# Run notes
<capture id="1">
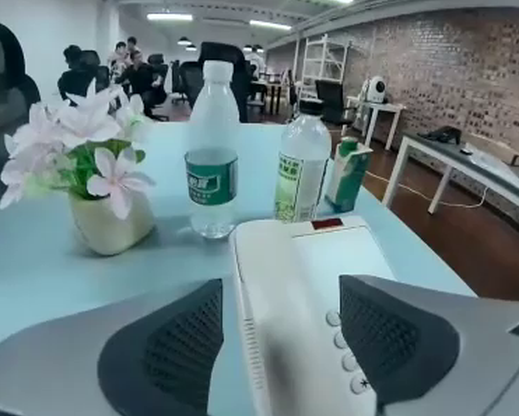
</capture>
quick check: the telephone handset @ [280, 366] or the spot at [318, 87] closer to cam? The telephone handset @ [280, 366].
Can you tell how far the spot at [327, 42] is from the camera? Around 3.26 meters.
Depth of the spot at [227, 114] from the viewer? Around 0.22 meters.
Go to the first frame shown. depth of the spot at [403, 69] Around 2.31 meters.
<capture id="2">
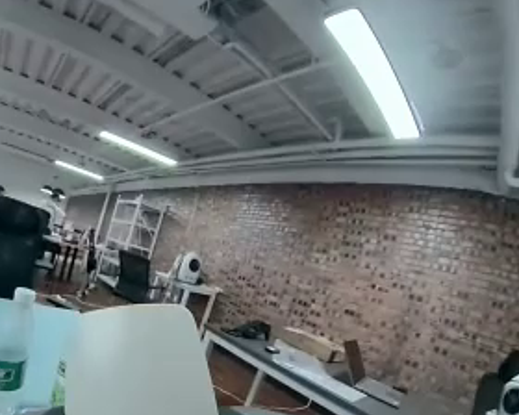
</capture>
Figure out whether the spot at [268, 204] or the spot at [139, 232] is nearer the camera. The spot at [268, 204].
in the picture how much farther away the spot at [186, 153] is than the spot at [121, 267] Around 1.76 meters.
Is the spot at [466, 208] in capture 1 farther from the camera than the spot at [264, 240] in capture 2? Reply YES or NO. NO.
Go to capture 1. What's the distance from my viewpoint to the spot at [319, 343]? Around 0.15 meters.
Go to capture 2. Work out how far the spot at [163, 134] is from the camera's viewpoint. Around 4.14 meters.
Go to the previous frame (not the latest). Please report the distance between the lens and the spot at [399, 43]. Around 2.22 meters.
